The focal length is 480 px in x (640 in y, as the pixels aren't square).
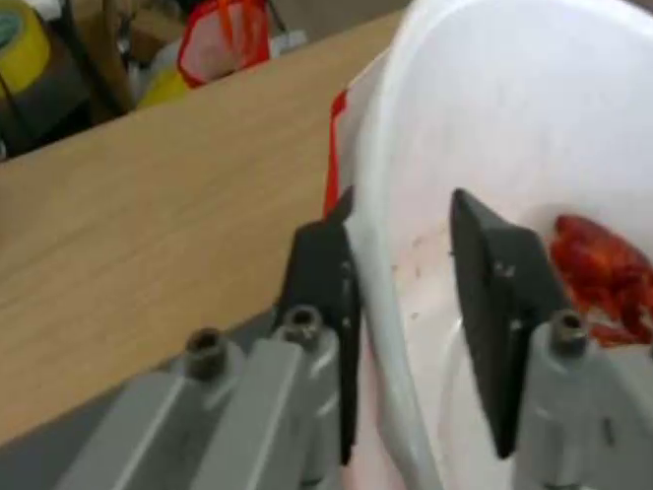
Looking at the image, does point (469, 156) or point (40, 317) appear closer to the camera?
point (469, 156)

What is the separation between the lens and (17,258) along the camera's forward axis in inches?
19.55

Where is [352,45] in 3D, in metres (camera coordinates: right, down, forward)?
(0.037, -0.203, 0.643)

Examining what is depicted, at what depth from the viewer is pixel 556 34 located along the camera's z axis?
0.588 feet

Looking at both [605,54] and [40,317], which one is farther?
[40,317]

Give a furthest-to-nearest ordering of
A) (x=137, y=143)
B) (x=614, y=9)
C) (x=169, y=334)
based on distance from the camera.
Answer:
(x=137, y=143)
(x=169, y=334)
(x=614, y=9)

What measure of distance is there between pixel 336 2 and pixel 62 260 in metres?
1.76

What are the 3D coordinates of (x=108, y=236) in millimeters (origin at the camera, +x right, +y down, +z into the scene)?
(-220, -8, 511)

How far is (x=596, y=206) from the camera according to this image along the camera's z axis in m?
0.20

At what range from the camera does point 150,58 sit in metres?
1.67

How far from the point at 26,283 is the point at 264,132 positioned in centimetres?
26.6

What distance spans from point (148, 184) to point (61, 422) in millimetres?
200

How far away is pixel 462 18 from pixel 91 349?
1.352 feet

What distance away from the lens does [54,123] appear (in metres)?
0.80

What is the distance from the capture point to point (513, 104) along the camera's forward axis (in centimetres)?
18.7

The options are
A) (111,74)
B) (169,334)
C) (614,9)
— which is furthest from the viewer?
(111,74)

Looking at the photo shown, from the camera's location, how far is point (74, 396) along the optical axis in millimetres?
436

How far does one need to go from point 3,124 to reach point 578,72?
841 millimetres

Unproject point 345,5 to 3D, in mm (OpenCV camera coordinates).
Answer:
(86, -772, 2029)

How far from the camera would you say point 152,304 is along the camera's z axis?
0.48m

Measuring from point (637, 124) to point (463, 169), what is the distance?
8.0 cm

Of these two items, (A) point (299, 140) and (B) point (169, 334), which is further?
(A) point (299, 140)

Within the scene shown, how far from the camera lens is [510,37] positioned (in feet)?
0.58
